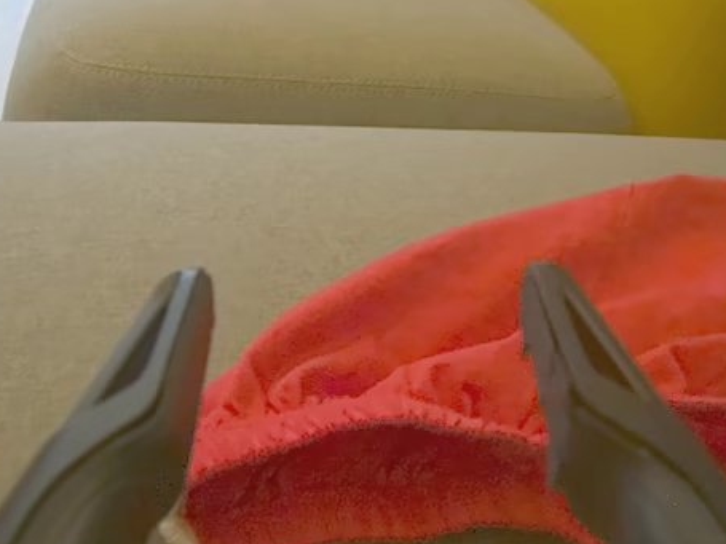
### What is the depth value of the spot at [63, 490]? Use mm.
That's 75 millimetres.

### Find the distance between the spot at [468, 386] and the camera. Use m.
About 0.244 metres.

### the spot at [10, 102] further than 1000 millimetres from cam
nope

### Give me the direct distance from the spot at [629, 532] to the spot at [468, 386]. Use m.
Roughly 0.170 metres.

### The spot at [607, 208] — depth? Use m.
Close to 0.329 metres.

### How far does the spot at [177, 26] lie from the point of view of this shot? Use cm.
Approximately 62.7 centimetres.

